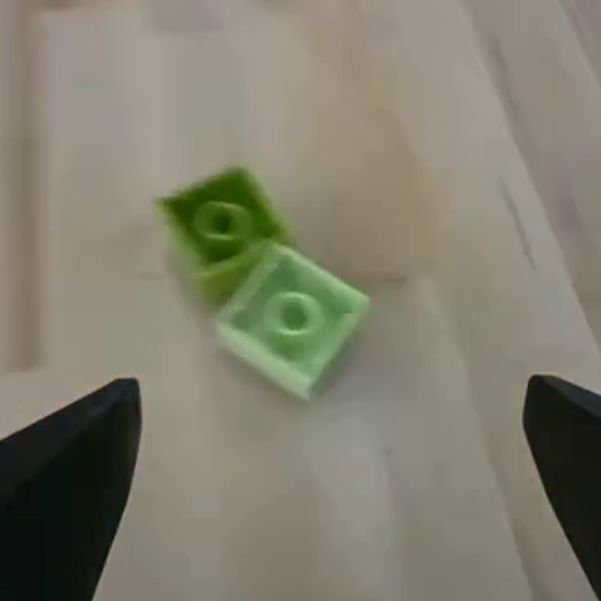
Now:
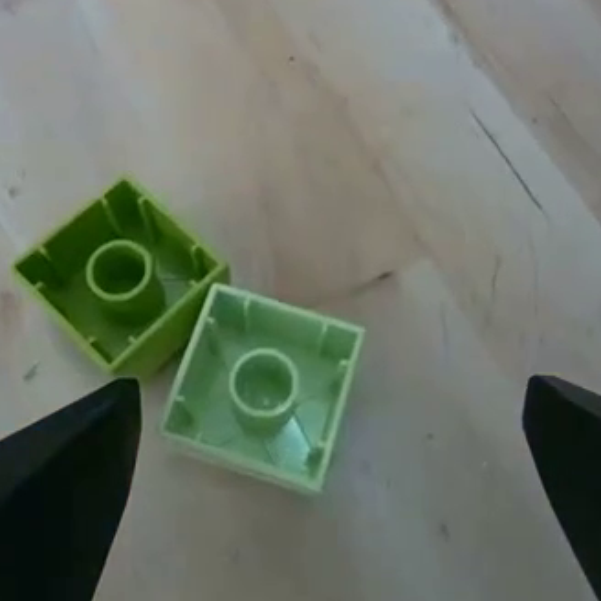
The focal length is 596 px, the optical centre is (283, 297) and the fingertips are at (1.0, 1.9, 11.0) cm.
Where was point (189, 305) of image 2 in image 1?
[257, 252]
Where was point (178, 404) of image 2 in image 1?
[242, 311]
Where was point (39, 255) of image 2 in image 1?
[177, 197]
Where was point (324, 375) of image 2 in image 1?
[333, 320]
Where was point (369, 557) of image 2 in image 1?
[329, 453]
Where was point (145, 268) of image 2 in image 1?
[237, 224]
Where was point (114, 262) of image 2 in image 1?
[217, 215]
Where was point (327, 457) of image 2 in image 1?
[318, 370]
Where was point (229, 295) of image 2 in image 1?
[284, 253]
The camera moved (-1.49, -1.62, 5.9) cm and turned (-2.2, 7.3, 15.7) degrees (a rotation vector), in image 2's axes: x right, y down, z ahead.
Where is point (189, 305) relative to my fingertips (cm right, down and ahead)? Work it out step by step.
Same point in image 1: (257, 252)
Lens distortion: small
Corrected for the turn = (257, 252) rotated by (2.2, -7.3, -15.7) degrees = (166, 248)
Disparity in y = 248 - 305 = -57 px
Pixels from centre = 248 - 297 = -49 px
Depth = (focal length * move down - pixels from centre * move ahead) / disparity = (596 * (-1.62) - (-49) * 5.9) / (-57) = (-965.52 - (-289.1)) / (-57) = -676.42 / (-57) = 11.9 cm
Right of the camera = (x - centre x) * depth / focal length = (189 - 283) * 11.9 / 596 = -1.9 cm
Down from the camera = (y - centre y) * depth / focal length = (305 - 297) * 11.9 / 596 = 0.2 cm
Offset = (right, down, depth) - fingertips = (-1.9, 0.2, 11.9) - (1.0, 1.9, 11.0) = (-2.9, -1.7, 0.9) cm
Is that point where the fingertips would close? maybe
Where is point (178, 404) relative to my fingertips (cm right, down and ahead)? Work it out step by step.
Same point in image 1: (242, 311)
Lens distortion: small
Corrected for the turn = (242, 311) rotated by (2.2, -7.3, -15.7) degrees = (168, 310)
Disparity in y = 310 - 404 = -94 px
Pixels from centre = 310 - 297 = 13 px
Depth = (focal length * move down - pixels from centre * move ahead) / disparity = (596 * (-1.62) - 13 * 5.9) / (-94) = (-965.52 - 76.7) / (-94) = -1042.22 / (-94) = 11.1 cm
Right of the camera = (x - centre x) * depth / focal length = (178 - 283) * 11.1 / 596 = -2.0 cm
Down from the camera = (y - centre y) * depth / focal length = (404 - 297) * 11.1 / 596 = 2.0 cm
Offset = (right, down, depth) - fingertips = (-2.0, 2.0, 11.1) - (1.0, 1.9, 11.0) = (-3.0, 0.1, 0.1) cm
Is that point where the fingertips would close? maybe
